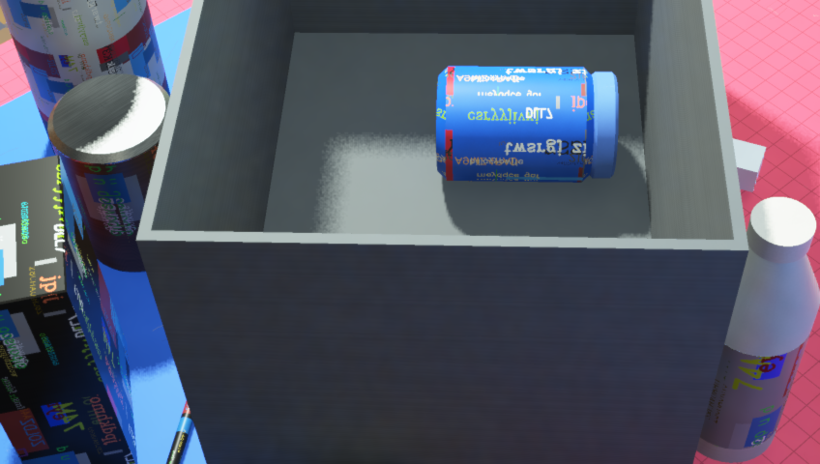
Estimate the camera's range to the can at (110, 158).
0.747 meters.

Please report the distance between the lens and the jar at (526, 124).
0.809 meters.

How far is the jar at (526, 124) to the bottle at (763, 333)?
0.232 meters.

